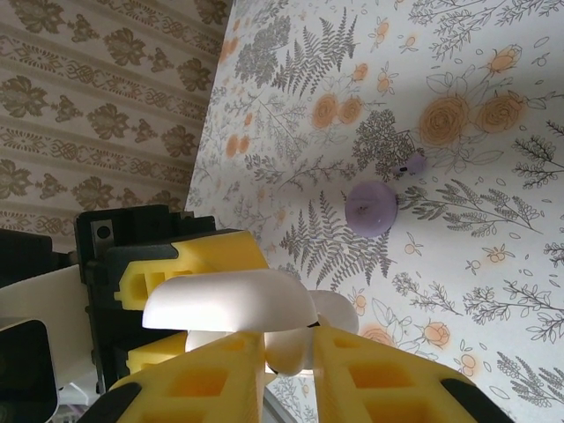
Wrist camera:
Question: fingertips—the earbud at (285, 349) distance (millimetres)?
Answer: 2

